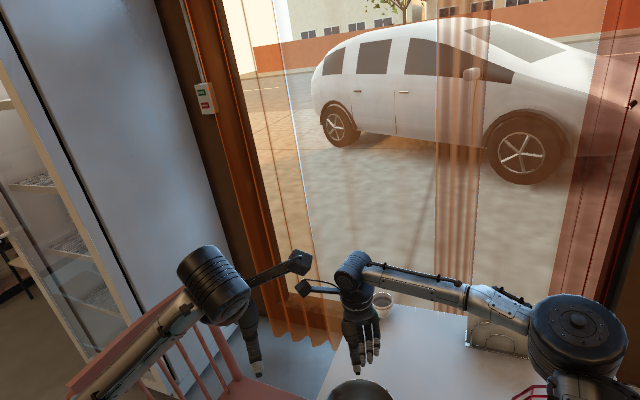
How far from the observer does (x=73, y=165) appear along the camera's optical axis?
112.5 cm

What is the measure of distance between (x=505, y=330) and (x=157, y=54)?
60.99 inches

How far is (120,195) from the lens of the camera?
1.270m

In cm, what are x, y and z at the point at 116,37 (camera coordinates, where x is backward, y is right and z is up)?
(-122.6, -74.3, 59.3)

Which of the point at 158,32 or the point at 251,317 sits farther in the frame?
the point at 158,32

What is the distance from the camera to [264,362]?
176.6 centimetres

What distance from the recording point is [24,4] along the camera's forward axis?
38.26 inches

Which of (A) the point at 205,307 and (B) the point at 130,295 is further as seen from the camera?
(B) the point at 130,295

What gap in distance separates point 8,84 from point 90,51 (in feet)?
0.904

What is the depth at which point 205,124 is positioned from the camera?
1.572 meters

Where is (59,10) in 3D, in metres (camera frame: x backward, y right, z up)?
(-1.054, -0.818, 0.595)

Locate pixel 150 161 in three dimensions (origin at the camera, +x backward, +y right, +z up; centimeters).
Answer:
(-138.3, -69.8, 15.9)

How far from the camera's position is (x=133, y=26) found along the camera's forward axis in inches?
50.56

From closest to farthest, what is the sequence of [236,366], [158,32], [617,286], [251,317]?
[251,317]
[236,366]
[617,286]
[158,32]

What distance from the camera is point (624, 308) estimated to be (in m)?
1.215

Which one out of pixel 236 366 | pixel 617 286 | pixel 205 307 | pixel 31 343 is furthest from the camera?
pixel 31 343

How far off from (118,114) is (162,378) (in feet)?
3.744

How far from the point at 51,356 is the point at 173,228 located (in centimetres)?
134.8

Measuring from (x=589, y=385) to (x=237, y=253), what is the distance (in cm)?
170.8

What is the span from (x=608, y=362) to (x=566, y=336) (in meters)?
0.041

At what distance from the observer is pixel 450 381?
75.4 centimetres

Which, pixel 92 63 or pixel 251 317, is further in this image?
pixel 92 63

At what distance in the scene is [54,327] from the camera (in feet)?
7.371
